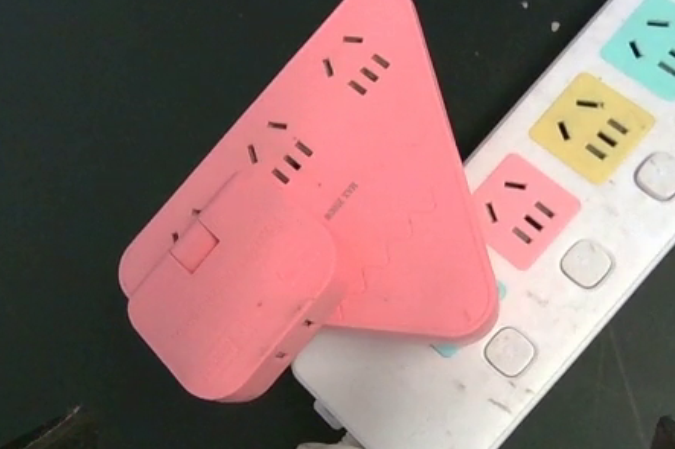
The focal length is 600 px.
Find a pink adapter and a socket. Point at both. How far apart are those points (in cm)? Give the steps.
Pink adapter: pixel (345, 145), depth: about 20.9 cm
Socket: pixel (591, 128), depth: about 22.3 cm
Offset across the image: about 9.2 cm
Depth offset = 22.3 - 20.9 = 1.4 cm
Straight-line distance = sqrt(offset across the image^2 + depth offset^2) = sqrt(9.2^2 + 1.4^2) = 9.3 cm
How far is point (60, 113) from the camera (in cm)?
31.1
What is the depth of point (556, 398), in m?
0.23
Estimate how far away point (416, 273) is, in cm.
19.4
